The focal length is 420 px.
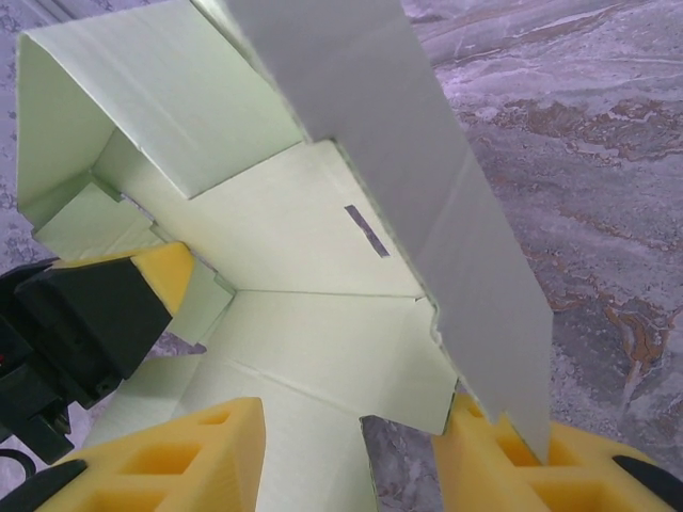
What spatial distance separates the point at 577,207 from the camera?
9.06 inches

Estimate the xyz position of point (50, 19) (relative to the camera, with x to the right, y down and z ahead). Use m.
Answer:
(-0.465, -0.377, 0.658)

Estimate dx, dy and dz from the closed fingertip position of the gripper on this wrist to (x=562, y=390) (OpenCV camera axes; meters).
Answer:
(0.100, 0.027, 0.097)

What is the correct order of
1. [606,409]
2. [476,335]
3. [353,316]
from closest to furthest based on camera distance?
[476,335]
[353,316]
[606,409]

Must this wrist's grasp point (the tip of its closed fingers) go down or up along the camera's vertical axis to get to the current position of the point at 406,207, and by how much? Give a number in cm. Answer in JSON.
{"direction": "up", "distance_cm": 4.2}

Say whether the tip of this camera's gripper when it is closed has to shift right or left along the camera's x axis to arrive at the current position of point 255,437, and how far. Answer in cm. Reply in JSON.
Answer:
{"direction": "left", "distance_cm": 2.0}

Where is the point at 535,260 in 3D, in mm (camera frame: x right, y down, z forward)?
(106, 2, 228)

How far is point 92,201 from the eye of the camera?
0.675 ft

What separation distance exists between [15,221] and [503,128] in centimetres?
70.0

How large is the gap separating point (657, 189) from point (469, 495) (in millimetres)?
214

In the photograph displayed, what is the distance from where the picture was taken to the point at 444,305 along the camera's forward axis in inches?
2.35

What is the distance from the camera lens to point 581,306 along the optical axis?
0.669ft

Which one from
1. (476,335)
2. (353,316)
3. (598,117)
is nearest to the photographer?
(476,335)

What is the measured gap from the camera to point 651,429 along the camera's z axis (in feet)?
0.547

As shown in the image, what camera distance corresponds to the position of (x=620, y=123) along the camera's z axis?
9.54 inches

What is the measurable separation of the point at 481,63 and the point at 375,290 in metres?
0.268

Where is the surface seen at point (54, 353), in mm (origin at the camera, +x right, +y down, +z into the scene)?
(-125, 42, 180)

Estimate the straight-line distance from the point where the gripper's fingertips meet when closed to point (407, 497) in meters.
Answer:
0.140

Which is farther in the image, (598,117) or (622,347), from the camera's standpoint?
(598,117)

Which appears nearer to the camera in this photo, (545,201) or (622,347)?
(622,347)

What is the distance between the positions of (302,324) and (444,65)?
286 millimetres

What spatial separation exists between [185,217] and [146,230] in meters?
0.041

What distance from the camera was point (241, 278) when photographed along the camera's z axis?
224 millimetres

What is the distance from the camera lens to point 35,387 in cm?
15.9

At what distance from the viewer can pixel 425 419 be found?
0.096 meters

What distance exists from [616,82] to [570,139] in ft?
0.156

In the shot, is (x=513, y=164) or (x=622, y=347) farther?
(x=513, y=164)
